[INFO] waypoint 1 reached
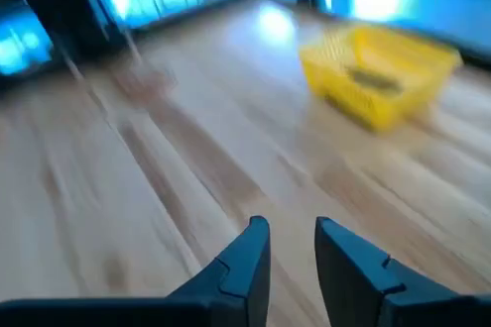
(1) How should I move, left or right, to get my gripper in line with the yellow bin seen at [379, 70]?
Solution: Right
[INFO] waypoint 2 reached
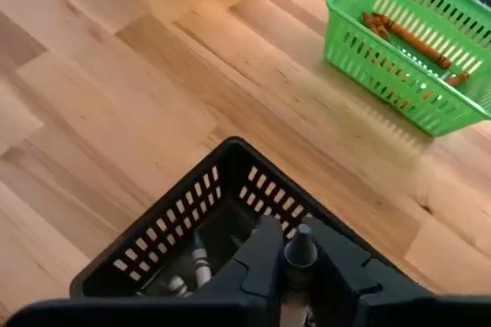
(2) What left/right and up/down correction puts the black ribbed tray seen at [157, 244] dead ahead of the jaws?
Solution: Left: 70 millimetres, down: 41 millimetres
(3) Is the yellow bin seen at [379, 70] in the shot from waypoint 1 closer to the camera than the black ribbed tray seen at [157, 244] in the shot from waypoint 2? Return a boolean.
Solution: False
